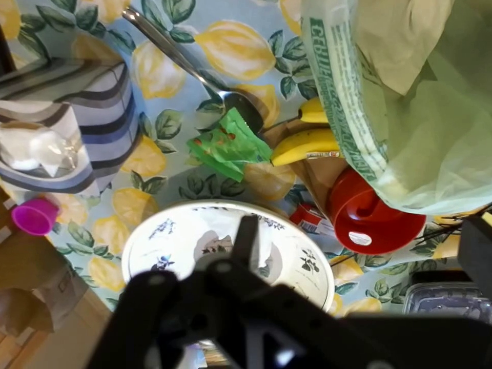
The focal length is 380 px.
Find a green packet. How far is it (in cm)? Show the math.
Location: (227, 147)
Edges: (209, 165), (253, 132)
Apparent size = √((253 − 209)² + (165 − 132)²) = 55 px
Physical size ≈ 7.4 cm
Distance from the camera = focal length × physical size / apparent size = 380 × 7.4 / 55 = 51.1 cm
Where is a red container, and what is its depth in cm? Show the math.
Location: (375, 228)
Edges: (329, 195), (405, 244)
Apparent size = √((405 − 329)² + (244 − 195)²) = 90 px
Physical size ≈ 12.8 cm
Distance from the camera = focal length × physical size / apparent size = 380 × 12.8 / 90 = 54.0 cm
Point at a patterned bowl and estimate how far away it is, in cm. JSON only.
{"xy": [188, 231], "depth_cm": 60.8}
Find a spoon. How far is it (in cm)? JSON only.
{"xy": [234, 99], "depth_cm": 47.4}
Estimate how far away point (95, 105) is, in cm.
40.2
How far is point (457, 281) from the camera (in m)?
0.591
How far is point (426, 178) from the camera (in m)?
0.291
